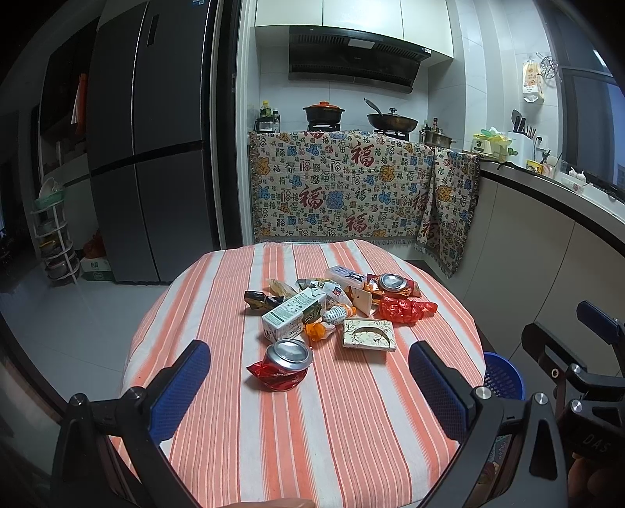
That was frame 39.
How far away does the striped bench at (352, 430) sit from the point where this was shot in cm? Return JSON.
{"estimate_cm": 25.1}
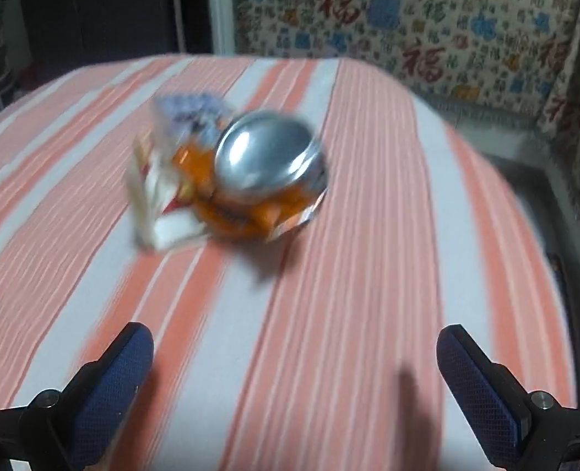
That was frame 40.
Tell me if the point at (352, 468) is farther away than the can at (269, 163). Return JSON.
{"estimate": false}
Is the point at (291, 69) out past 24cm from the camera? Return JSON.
{"estimate": true}
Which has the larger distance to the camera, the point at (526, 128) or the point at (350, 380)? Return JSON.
{"estimate": "point at (526, 128)"}
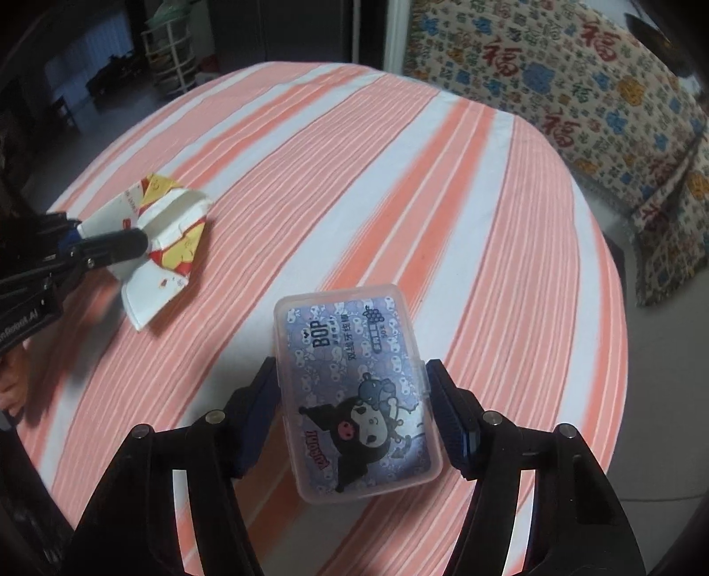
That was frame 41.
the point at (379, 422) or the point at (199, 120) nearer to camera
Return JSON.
{"estimate": "point at (379, 422)"}
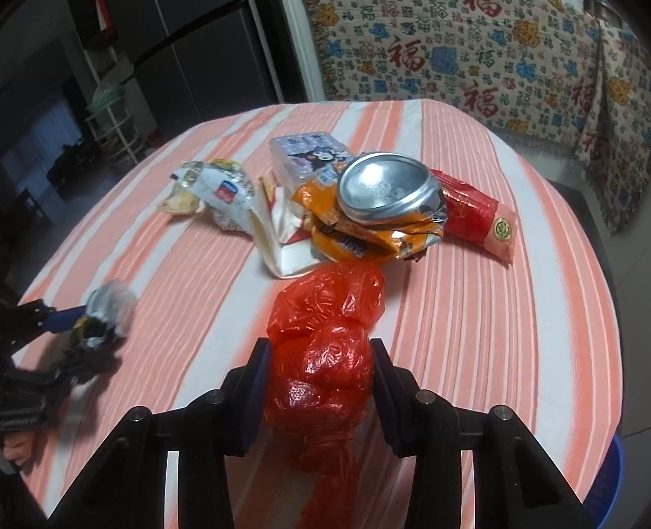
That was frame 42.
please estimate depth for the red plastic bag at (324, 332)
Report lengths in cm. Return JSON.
{"estimate_cm": 10.1}
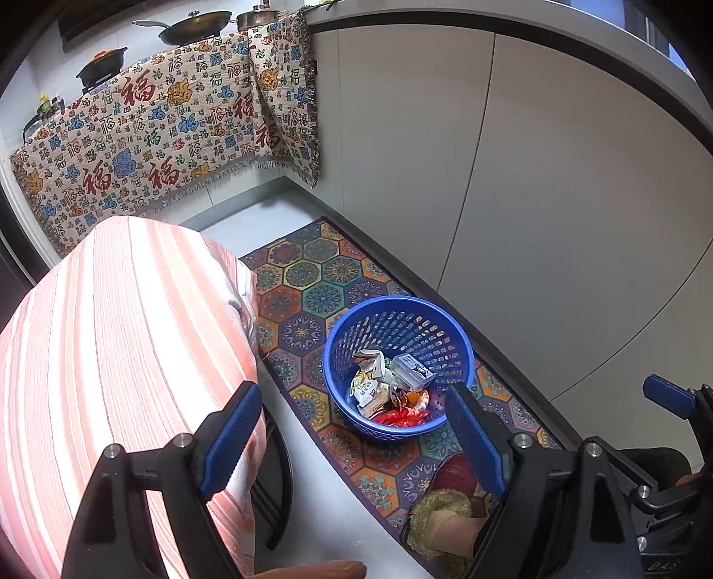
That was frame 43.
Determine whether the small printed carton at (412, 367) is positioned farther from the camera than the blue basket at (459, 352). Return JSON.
{"estimate": true}
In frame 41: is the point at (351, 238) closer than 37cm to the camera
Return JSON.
{"estimate": true}
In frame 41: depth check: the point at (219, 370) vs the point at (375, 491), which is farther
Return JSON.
{"estimate": "point at (219, 370)"}
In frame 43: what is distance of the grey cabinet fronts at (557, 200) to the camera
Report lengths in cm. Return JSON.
{"estimate_cm": 30.9}
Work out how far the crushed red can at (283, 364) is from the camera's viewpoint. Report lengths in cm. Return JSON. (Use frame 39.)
{"estimate_cm": 28.9}
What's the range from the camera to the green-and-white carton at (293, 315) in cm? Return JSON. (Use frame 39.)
{"estimate_cm": 37.5}
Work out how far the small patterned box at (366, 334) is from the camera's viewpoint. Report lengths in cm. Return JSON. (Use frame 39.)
{"estimate_cm": 36.0}
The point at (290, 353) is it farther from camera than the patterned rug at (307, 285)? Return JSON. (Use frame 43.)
{"estimate": false}
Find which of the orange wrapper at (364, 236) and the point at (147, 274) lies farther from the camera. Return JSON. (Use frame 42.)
{"estimate": "point at (147, 274)"}
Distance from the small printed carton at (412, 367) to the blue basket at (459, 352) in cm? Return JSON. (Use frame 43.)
{"estimate_cm": 13.6}
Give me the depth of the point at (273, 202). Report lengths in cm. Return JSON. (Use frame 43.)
{"estimate_cm": 116.0}
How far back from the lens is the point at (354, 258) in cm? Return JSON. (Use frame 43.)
{"estimate_cm": 92.9}
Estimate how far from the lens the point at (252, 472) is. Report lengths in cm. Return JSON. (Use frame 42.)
{"estimate_cm": 10.0}
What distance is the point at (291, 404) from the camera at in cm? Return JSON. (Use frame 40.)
{"estimate_cm": 13.0}
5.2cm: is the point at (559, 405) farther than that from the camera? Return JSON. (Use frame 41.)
{"estimate": true}
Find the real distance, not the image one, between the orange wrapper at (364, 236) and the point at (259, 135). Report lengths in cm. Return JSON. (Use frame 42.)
{"estimate_cm": 27.5}
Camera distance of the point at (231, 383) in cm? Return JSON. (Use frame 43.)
{"estimate_cm": 18.7}
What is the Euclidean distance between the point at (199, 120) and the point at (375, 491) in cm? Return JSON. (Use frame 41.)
{"estimate_cm": 38.4}
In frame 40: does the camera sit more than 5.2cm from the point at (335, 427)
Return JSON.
{"estimate": true}
